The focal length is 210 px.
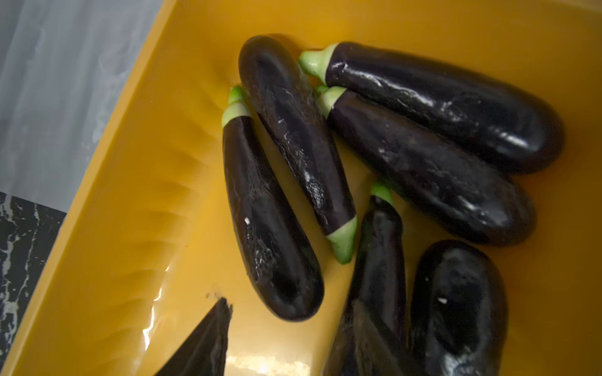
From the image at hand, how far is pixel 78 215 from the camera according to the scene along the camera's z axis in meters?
0.103

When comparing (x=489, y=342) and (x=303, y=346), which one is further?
(x=303, y=346)

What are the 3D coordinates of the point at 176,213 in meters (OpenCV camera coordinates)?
(-0.088, 0.016, 0.161)

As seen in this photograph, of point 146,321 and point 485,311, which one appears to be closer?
point 485,311

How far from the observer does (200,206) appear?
0.166 m

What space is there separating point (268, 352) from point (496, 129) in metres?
0.189

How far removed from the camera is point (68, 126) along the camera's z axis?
20.4 cm

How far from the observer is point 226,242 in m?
0.163

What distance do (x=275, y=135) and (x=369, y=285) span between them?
94 mm

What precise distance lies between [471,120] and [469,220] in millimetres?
48

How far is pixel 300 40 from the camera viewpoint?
0.139 metres

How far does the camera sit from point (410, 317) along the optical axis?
0.119 m

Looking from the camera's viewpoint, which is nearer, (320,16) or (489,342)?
(489,342)

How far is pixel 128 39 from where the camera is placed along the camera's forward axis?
20.7cm

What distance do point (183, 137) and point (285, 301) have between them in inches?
4.65

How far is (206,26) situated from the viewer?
4.85 inches

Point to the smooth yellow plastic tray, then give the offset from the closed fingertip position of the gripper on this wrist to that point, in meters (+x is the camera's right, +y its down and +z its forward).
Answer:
[130,228], offset (-0.102, -0.029, 0.037)

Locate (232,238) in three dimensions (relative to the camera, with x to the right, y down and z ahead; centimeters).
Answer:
(-4.6, 3.5, 16.3)
